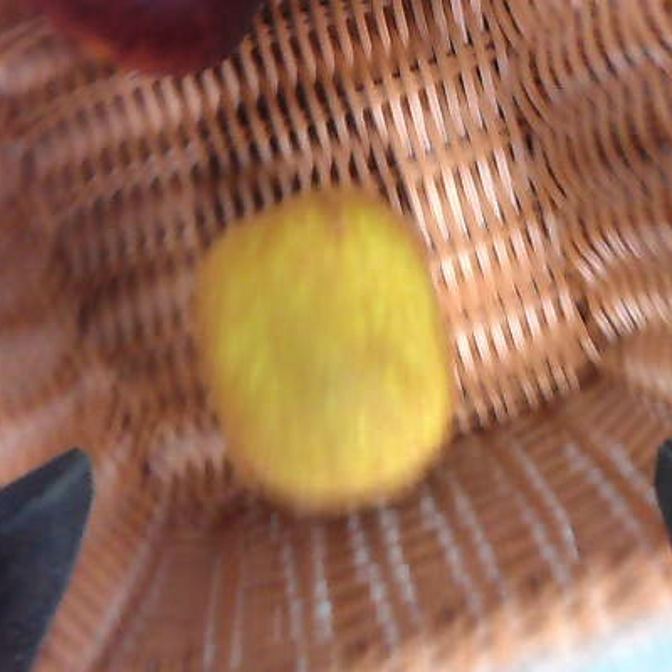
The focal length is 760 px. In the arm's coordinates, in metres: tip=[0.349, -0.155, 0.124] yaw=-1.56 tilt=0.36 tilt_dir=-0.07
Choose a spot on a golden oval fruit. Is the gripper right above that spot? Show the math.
Golden oval fruit: pixel (323, 348)
Going straight down, the gripper lands at: (376, 417)
Gap right in the picture ≈ -0.012 m
Gap up in the picture ≈ 0.015 m
Picture right, in the arm's axes = (cos(yaw), sin(yaw)) = (cos(-1.56), sin(-1.56)) = (0.011, -1.000)
Picture up, in the arm's axes = (-sin(yaw), cos(yaw)) = (1.000, 0.011)
Move = gap right × picture right + gap up × picture up = -0.012 × (0.011, -1.000) + 0.015 × (1.000, 0.011) = (0.015, 0.012) m
Target = tip + move = (0.349, -0.155) + (0.015, 0.012) = (0.364, -0.143) m
Length of the move = √(0.015² + 0.012²) = 0.019 m
Lined up (within 0.02 m)? 0.019 < 0.02, so yes
